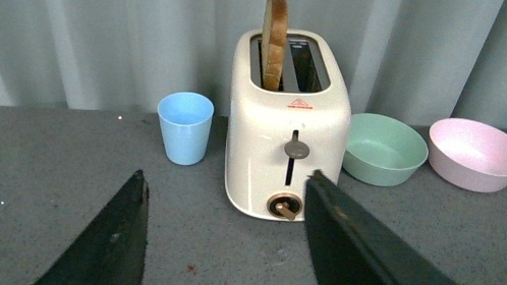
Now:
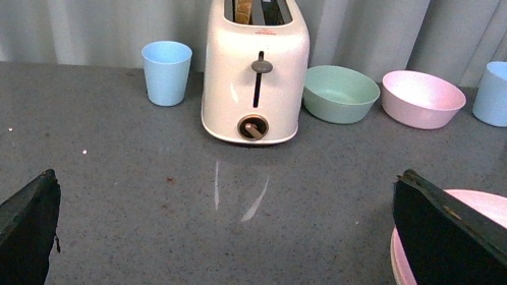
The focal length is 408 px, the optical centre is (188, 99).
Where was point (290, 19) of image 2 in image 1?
[327, 82]
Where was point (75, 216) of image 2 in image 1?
out of view
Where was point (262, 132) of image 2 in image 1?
[294, 211]
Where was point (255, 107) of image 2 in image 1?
[287, 185]
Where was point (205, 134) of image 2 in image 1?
[229, 205]
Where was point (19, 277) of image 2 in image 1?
on the gripper
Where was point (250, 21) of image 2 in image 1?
[281, 85]
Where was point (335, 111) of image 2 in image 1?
[377, 174]
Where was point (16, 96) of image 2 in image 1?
[24, 153]
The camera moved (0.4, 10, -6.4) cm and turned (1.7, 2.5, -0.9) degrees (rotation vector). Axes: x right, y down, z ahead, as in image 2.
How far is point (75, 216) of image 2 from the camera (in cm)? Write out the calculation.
Same point in image 1: out of view, so can't triangulate
Depth ≈ 45.1 cm
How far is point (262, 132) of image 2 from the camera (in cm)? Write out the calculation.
Same point in image 1: (294, 211)
Lens distortion: small
Corrected for the turn = (294, 211) rotated by (-1.7, -2.5, 0.9) degrees = (274, 224)
Shift in y = 224 - 132 = 92 px
Pixels from centre = 224 - 99 = 125 px
Depth = (focal length × move down - pixels from centre × move ahead) / shift = (408 × 10 - 125 × (-6.4)) / 92 = (4080 - (-800)) / 92 = 4880 / 92 = 53.0 cm
